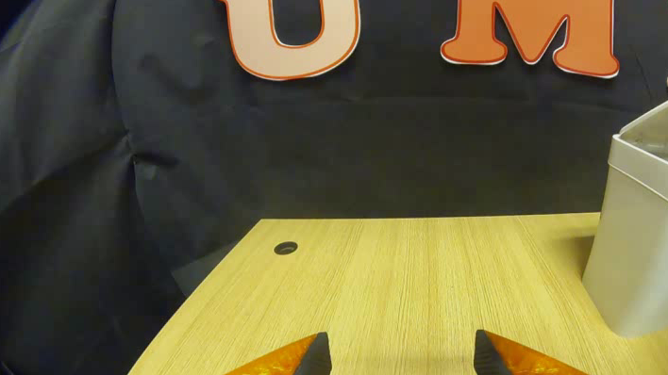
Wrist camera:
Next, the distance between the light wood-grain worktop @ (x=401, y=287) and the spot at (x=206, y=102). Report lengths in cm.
57 centimetres
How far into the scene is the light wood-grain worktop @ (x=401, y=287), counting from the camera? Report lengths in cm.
47 centimetres
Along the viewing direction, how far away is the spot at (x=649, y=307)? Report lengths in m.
0.19 metres
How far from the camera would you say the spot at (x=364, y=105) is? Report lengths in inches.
21 inches
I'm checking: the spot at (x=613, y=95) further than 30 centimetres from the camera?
yes
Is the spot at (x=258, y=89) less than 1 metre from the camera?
yes
